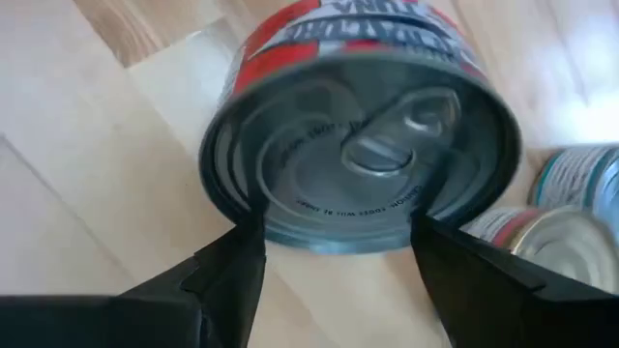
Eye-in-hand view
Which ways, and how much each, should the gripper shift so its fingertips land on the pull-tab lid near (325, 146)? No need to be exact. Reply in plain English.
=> To land the fingertips on the pull-tab lid near (325, 146), translate the gripper 1cm left, 3cm up and 1cm back.
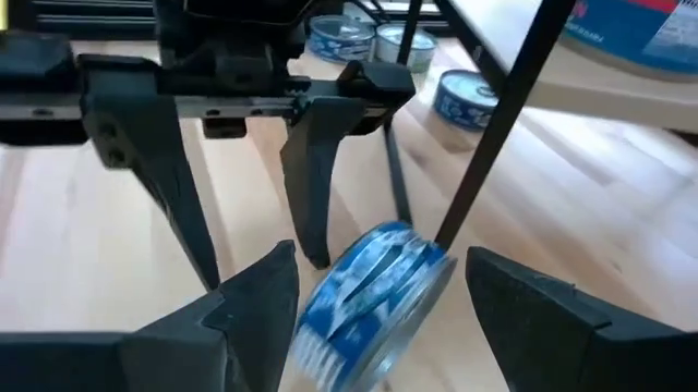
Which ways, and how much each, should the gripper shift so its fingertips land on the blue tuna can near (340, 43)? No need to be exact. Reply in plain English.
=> To land the fingertips on the blue tuna can near (340, 43), translate the gripper 3cm left, 8cm up and 39cm forward.
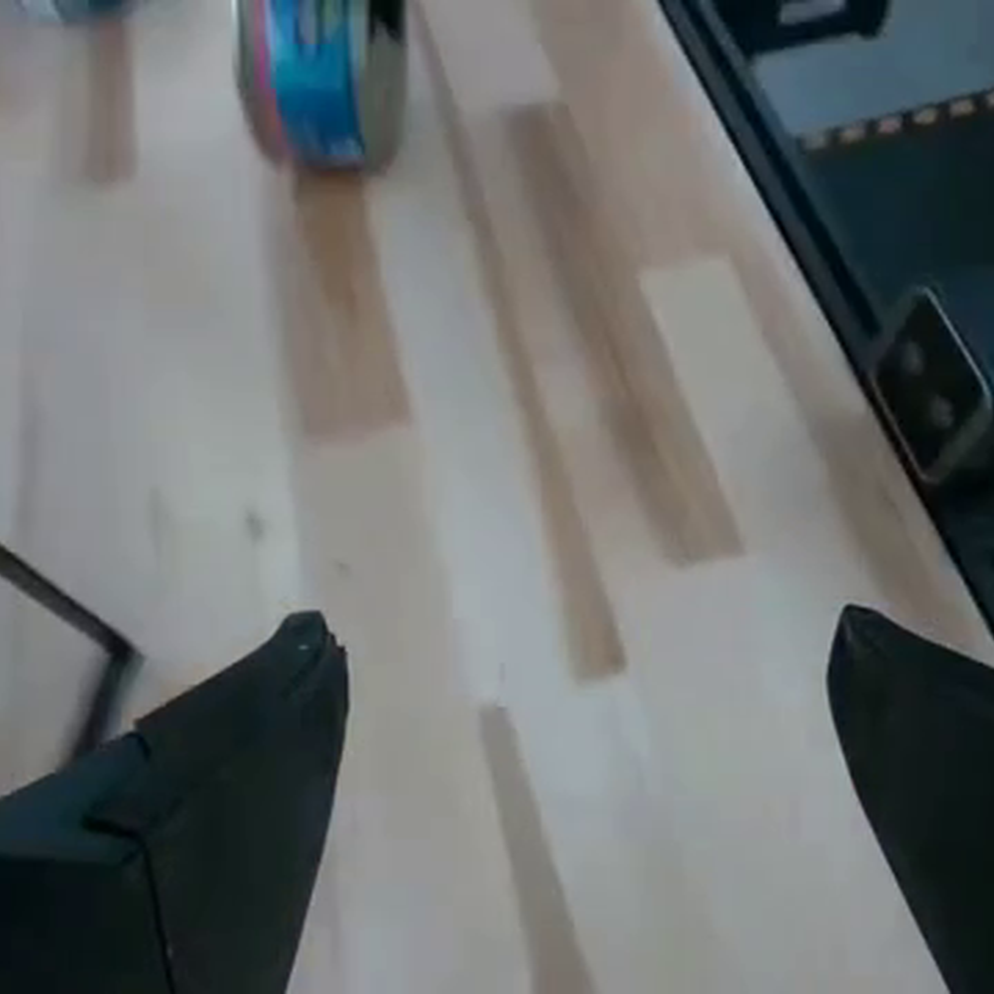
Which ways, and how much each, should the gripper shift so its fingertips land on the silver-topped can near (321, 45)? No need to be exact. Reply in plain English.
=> To land the fingertips on the silver-topped can near (321, 45), translate the gripper 7cm left, 10cm up and 25cm forward.
